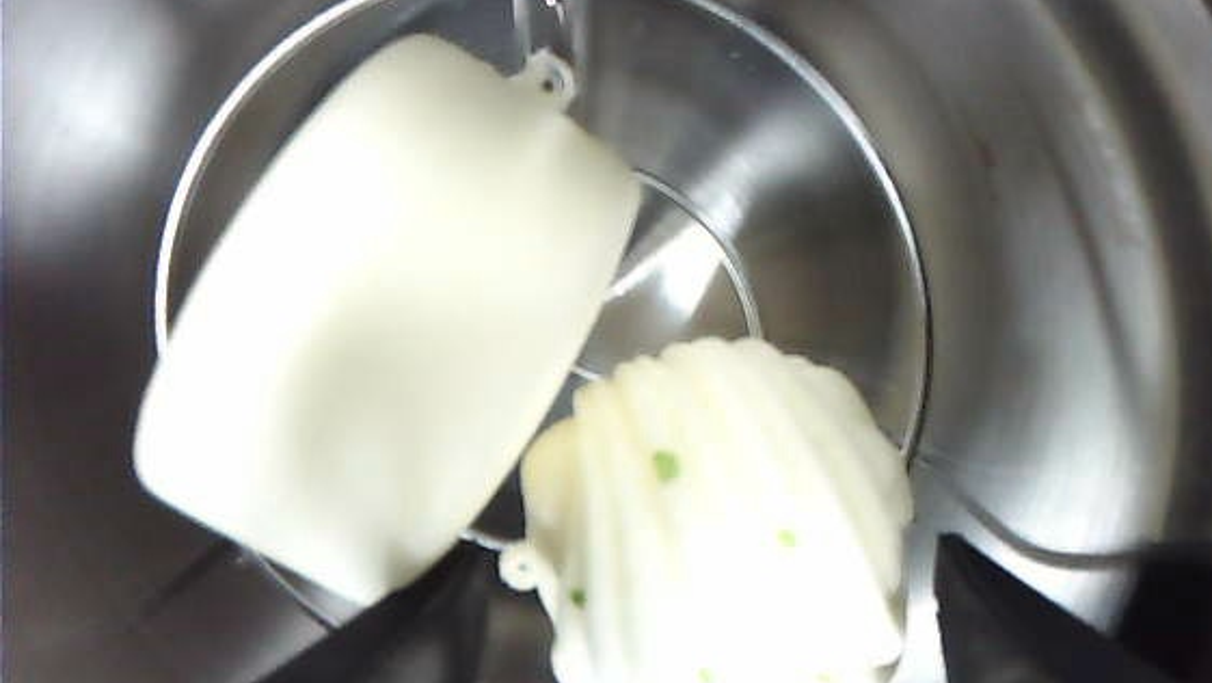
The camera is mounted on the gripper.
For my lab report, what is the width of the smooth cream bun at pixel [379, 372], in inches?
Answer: I'd estimate 1.5 inches.
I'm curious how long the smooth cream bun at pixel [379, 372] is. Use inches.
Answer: Around 2.5 inches long.
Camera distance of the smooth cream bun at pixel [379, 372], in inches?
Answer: I'd estimate 3.9 inches.
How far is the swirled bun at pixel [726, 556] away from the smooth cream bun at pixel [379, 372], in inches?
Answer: I get 1.7 inches.
